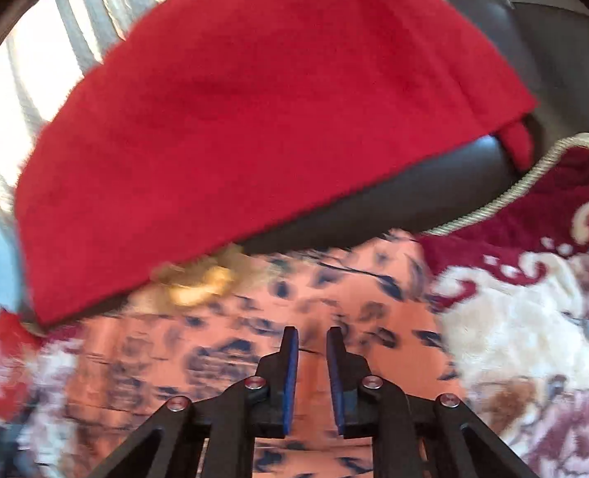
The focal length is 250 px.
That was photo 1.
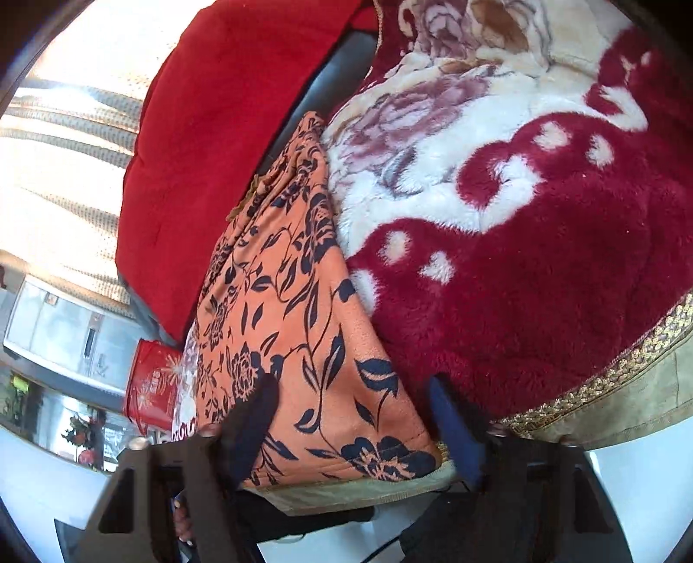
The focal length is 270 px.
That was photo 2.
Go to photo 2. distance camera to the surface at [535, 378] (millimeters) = 88
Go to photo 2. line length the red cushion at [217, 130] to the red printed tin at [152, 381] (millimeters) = 834
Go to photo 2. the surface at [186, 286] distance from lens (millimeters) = 713
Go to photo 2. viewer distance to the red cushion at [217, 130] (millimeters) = 423
